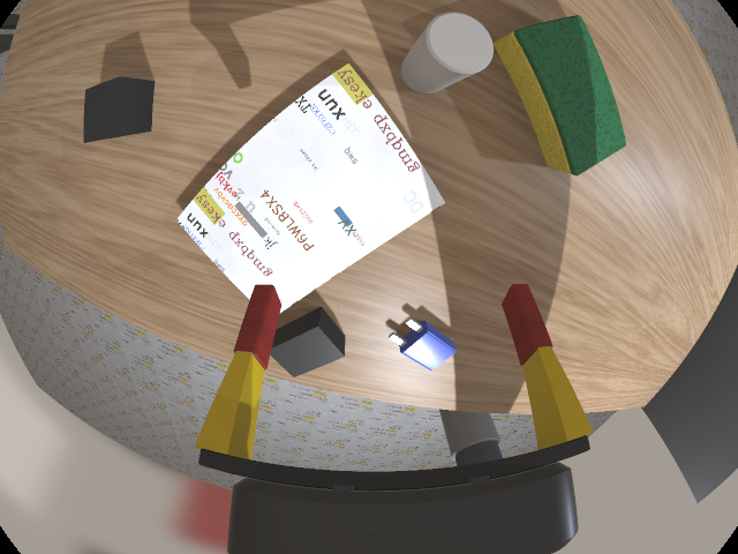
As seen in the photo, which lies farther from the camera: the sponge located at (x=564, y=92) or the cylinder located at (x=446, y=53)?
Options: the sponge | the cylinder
the sponge

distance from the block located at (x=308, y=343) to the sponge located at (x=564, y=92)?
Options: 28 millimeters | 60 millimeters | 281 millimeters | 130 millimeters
281 millimeters

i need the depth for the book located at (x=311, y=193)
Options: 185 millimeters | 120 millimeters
185 millimeters

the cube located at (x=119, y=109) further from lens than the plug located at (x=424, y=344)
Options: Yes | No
No

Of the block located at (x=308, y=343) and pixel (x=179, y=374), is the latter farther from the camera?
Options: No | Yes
Yes

